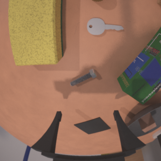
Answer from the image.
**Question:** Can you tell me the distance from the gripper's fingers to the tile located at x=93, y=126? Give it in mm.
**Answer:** About 103 millimeters from the tile located at x=93, y=126.

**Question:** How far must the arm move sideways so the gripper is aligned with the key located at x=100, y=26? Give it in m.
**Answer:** It's 0.017 meters to the right.

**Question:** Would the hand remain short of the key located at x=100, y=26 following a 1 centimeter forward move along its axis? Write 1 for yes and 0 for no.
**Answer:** 1

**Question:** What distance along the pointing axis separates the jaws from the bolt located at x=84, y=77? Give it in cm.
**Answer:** About 2.0 centimeters, forward only.

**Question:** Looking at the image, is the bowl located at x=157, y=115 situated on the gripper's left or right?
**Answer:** My answer: right.

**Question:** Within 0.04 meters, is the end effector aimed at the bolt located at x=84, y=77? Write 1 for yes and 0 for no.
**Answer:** 0

